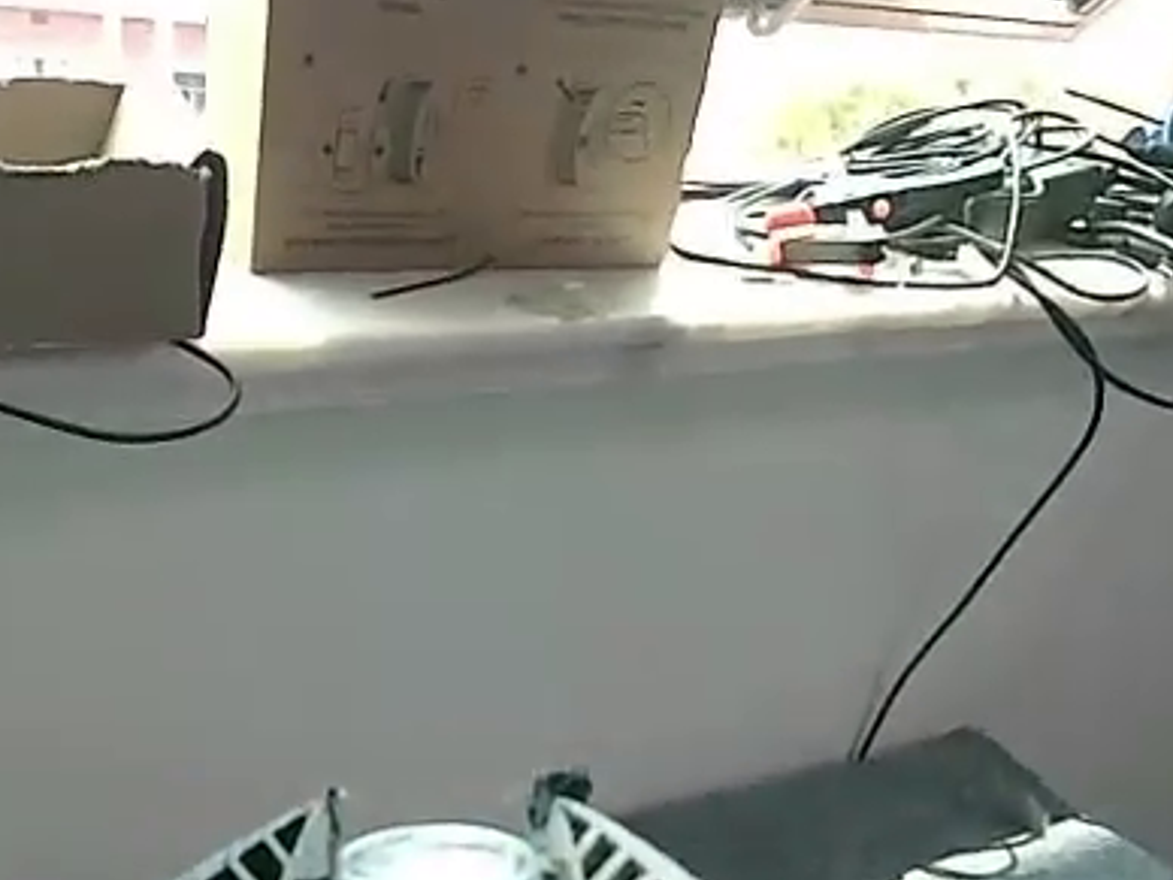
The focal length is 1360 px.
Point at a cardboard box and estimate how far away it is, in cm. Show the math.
Pixel: (448, 89)
Endpoints: (213, 90), (699, 90)
Size in pixels = 699 − 213 = 486 px
Physical size ≈ 18.0 cm
Depth = focal length × physical size / size in pixels = 1360 × 18.0 / 486 = 50.4 cm
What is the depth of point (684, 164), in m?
0.529
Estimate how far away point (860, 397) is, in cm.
60.9
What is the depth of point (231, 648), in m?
0.510
